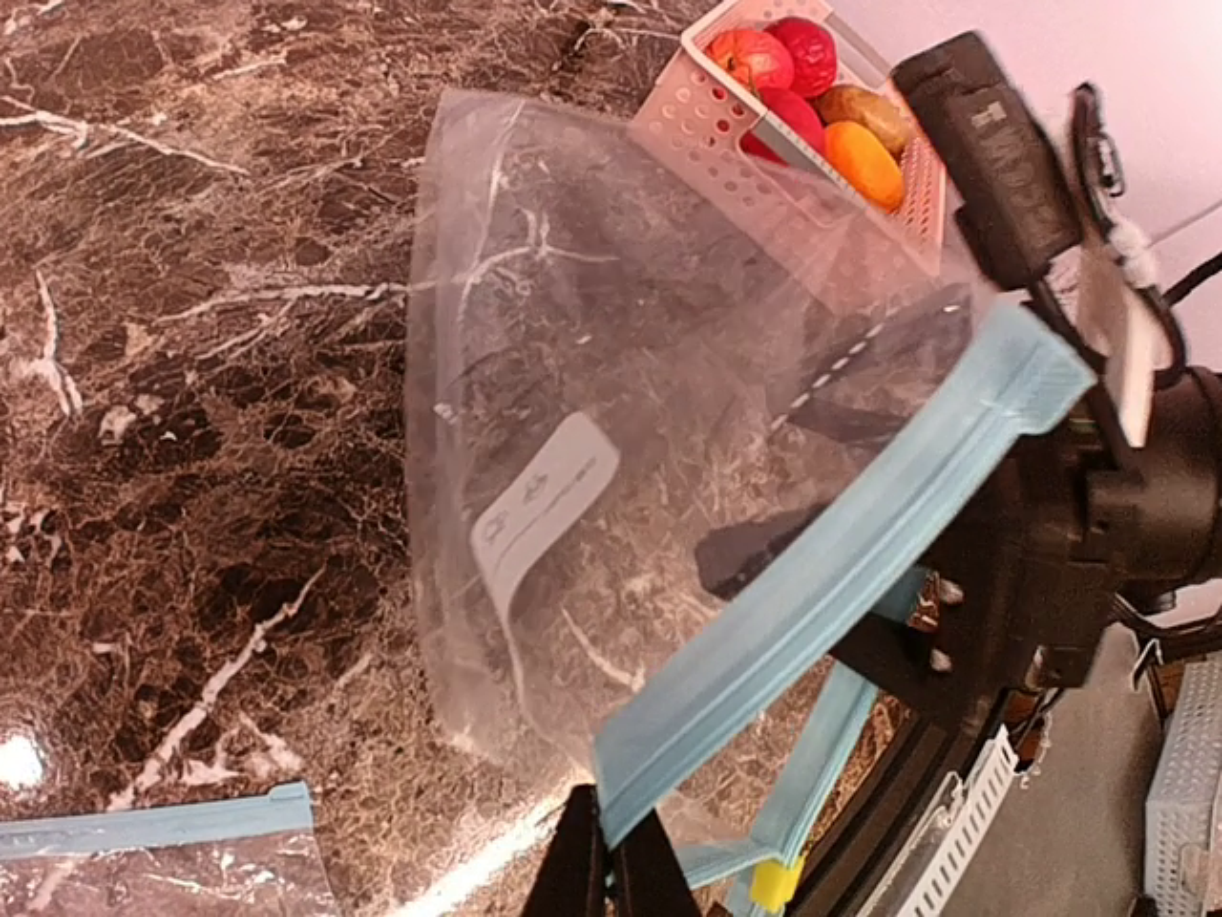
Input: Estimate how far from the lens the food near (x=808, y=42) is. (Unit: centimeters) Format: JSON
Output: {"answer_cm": 44.9}
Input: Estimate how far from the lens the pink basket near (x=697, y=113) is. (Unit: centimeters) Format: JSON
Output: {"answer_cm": 34.3}
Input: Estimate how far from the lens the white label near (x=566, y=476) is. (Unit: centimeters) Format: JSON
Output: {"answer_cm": 28.2}
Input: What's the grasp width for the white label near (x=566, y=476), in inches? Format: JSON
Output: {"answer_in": 1.2}
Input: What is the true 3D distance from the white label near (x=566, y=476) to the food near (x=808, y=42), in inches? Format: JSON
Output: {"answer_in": 17.2}
